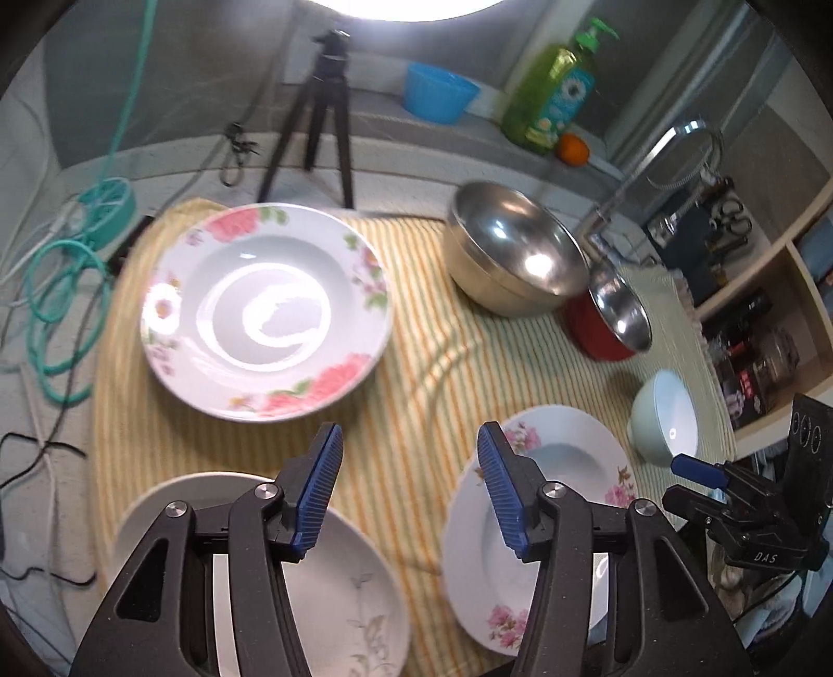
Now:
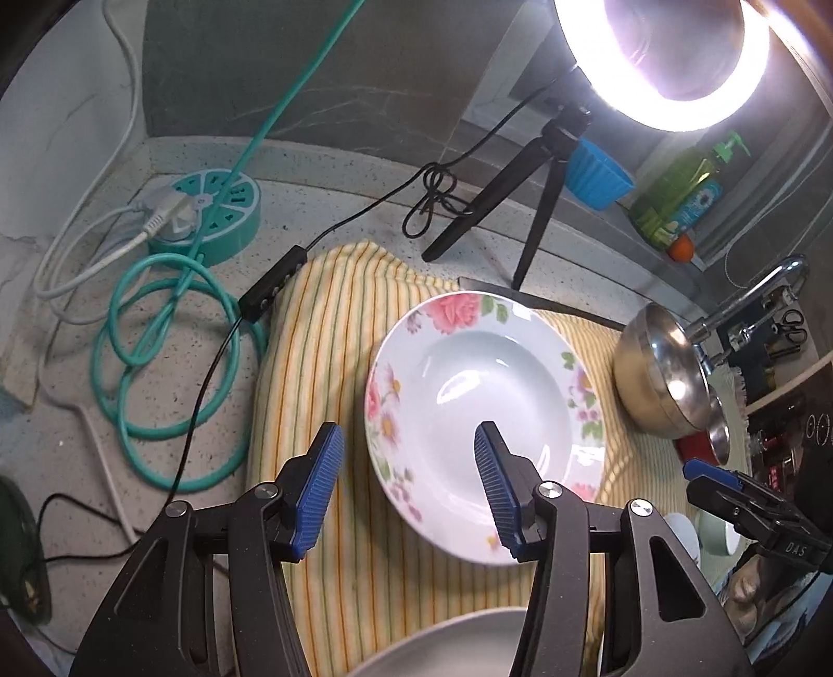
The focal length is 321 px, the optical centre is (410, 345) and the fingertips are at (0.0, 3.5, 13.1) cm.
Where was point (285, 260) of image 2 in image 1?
[138, 228]
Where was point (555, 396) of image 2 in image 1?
[340, 276]
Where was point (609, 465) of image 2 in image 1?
[438, 349]
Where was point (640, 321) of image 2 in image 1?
[451, 197]
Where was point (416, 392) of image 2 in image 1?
[199, 289]
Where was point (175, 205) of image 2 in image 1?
[69, 210]
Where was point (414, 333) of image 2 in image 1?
[196, 245]
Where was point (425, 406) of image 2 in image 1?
[207, 299]
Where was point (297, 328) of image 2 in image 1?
[132, 267]
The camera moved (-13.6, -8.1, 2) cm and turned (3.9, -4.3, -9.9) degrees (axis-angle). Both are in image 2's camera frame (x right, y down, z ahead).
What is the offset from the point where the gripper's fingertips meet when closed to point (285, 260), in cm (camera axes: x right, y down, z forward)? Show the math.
Match in image 1: (138, 228)
Lens distortion: too large to triangulate
Estimated depth ≈ 21.9 cm
Right of the camera ≈ -9.3 cm
Down from the camera ≈ -6.3 cm
Offset = (right, down, depth) - fingertips = (-9.3, -6.3, 21.9) - (0.0, 3.5, 13.1) = (-9.3, -9.8, 8.8) cm
Between the fingers? no
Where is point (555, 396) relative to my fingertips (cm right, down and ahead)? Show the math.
Match in image 1: (340, 276)
Lens distortion: too large to triangulate
Estimated depth ≈ 22.2 cm
Right of the camera ≈ 10.9 cm
Down from the camera ≈ 3.8 cm
Offset = (right, down, depth) - fingertips = (10.9, 3.8, 22.2) - (0.0, 3.5, 13.1) = (10.9, 0.3, 9.1) cm
Between the fingers? no
